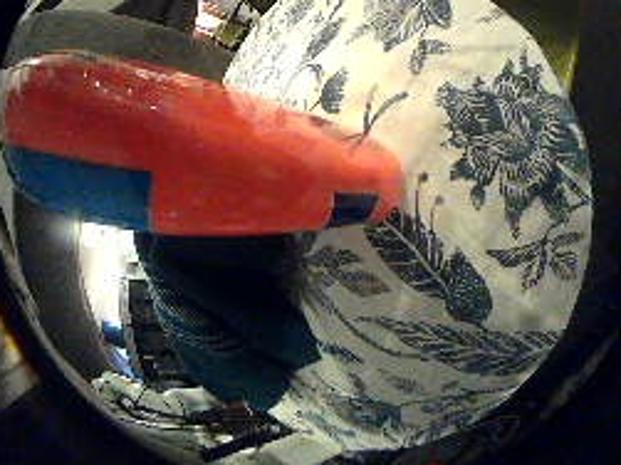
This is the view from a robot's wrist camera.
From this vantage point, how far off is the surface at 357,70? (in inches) 3.7 inches
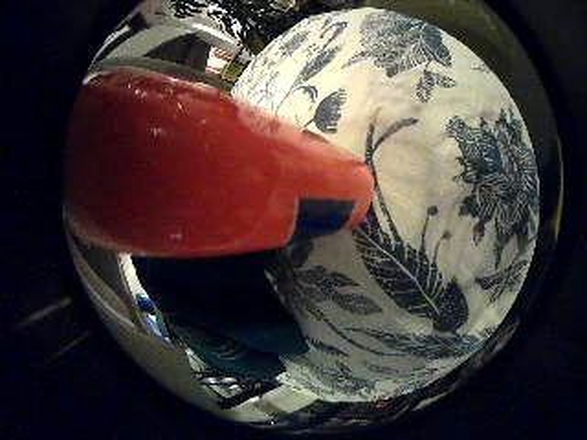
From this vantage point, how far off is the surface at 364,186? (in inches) 2.7 inches
